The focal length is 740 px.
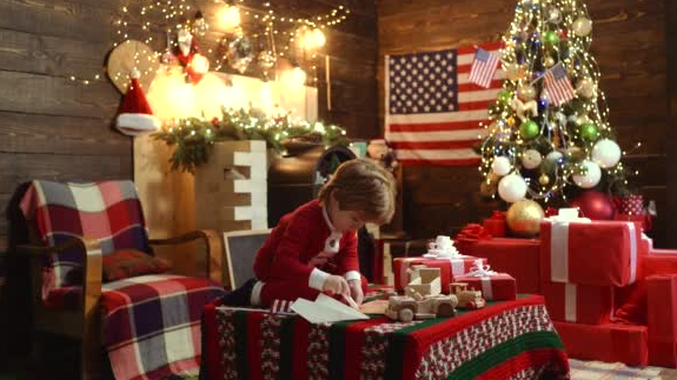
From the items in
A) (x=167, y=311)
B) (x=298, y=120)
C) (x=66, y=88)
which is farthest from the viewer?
(x=298, y=120)

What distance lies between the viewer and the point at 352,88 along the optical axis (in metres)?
6.38

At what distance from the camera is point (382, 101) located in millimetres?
6644

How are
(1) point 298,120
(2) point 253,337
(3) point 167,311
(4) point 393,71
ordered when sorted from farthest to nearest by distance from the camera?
(4) point 393,71 → (1) point 298,120 → (3) point 167,311 → (2) point 253,337

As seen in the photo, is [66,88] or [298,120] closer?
[66,88]

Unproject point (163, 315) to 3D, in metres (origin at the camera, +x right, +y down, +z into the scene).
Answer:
(-0.83, 0.59, 3.51)

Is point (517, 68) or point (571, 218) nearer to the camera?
point (571, 218)

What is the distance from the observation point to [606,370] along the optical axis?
138 inches

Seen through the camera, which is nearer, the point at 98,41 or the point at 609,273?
the point at 609,273

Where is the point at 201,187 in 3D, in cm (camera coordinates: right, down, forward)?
(-84, -1, 456)

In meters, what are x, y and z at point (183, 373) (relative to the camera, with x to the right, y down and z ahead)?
(-0.74, 0.88, 3.55)

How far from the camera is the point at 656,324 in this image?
3572 mm

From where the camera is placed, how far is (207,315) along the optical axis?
8.02 feet

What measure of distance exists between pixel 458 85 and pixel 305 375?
4.33m

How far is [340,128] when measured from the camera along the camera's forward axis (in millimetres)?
5654

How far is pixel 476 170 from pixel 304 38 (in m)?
1.77

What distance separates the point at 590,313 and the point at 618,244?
0.40 meters

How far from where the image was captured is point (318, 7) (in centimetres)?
607

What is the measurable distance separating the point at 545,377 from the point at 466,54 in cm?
389

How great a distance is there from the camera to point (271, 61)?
213 inches

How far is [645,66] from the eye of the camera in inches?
209

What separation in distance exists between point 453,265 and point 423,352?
0.94m

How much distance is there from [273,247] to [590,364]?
1916mm
